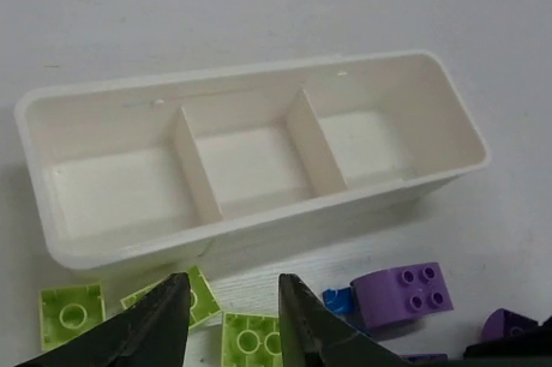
If I want to set a napkin beside the lime-green lego at pixel (251, 346) on the side facing the purple lego block at pixel (397, 294), which side of the lime-green lego at pixel (251, 346) is that in the image, right or left?

right

If the robot visits the purple lego block at pixel (397, 294) first and then the lime-green lego at pixel (251, 346), which way does it travel between them, right or left?

left

If only a small saucer is free to put one down on, which would fit on it more easily, the purple lego block at pixel (397, 294) or the white container tray at pixel (150, 168)?

the purple lego block

